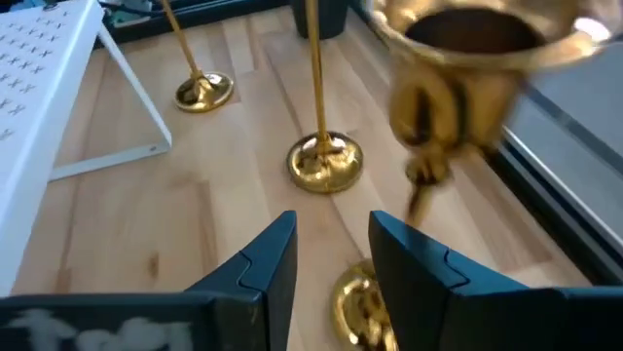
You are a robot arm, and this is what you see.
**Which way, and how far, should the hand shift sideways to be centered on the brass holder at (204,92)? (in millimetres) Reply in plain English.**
For the brass holder at (204,92): 126 mm left.

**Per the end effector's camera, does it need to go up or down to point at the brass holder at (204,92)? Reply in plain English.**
The answer is up.

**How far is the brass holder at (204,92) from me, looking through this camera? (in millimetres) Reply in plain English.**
I'd say 346 mm.

